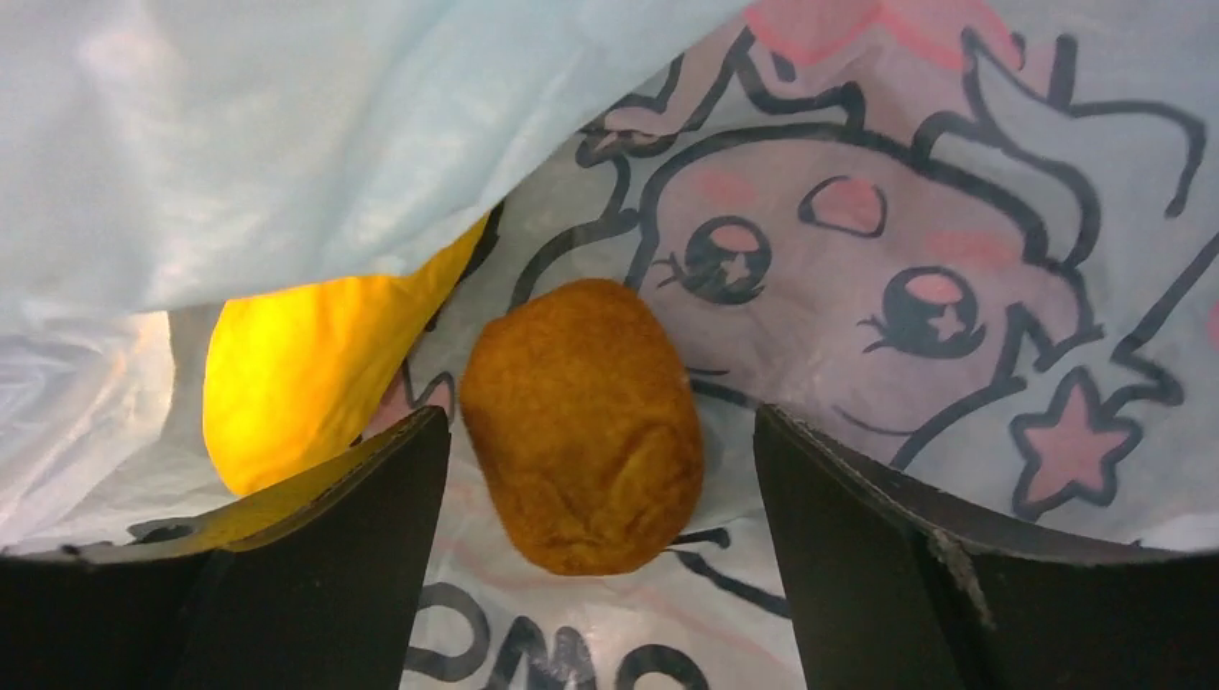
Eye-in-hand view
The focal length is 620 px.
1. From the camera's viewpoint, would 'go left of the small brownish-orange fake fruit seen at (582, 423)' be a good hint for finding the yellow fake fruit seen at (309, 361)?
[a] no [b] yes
b
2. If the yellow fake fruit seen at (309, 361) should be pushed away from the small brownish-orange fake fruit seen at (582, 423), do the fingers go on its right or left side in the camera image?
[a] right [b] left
a
